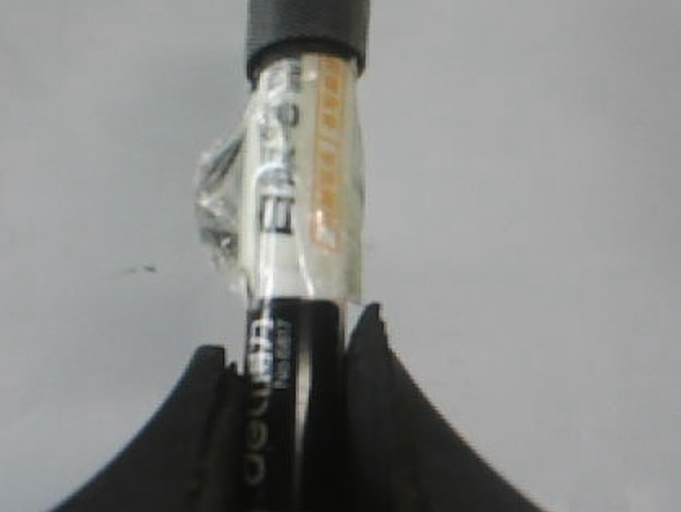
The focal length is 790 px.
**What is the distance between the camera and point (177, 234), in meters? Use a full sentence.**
Point (177, 234) sits 0.21 meters from the camera.

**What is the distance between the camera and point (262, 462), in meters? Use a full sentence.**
Point (262, 462) sits 0.11 meters from the camera.

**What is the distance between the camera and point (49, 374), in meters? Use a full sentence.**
Point (49, 374) sits 0.22 meters from the camera.

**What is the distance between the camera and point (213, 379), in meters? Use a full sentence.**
Point (213, 379) sits 0.11 meters from the camera.

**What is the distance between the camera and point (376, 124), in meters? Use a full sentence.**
Point (376, 124) sits 0.21 meters from the camera.

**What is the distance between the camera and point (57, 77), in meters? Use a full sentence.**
Point (57, 77) sits 0.20 meters from the camera.

